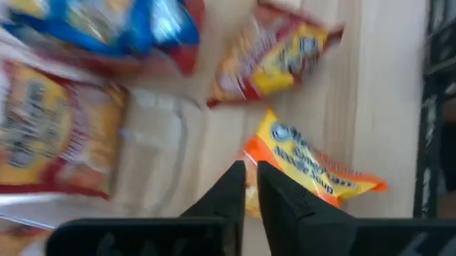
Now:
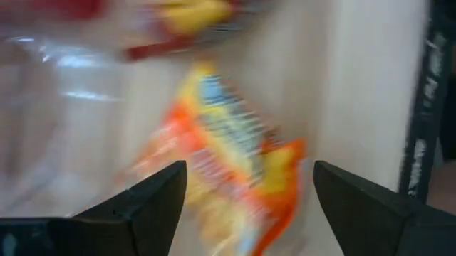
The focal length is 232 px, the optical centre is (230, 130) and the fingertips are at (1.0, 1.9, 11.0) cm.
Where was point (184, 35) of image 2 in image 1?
[264, 95]
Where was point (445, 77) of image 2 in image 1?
[439, 125]
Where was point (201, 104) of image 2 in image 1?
[275, 142]
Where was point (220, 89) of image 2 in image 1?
[287, 131]
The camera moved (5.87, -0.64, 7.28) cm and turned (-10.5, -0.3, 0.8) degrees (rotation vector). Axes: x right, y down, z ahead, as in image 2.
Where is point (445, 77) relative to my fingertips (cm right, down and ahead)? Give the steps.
In image 1: (439, 125)
Lens distortion: small, but the point shifts too little to triangulate reliably
Depth ≈ 17.2 cm
Right of the camera ≈ 16.2 cm
Down from the camera ≈ -4.0 cm
Offset = (right, down, depth) - fingertips = (16.2, -4.0, 17.2) - (1.0, 1.9, 11.0) = (15.2, -5.9, 6.2) cm
Between the fingers? no
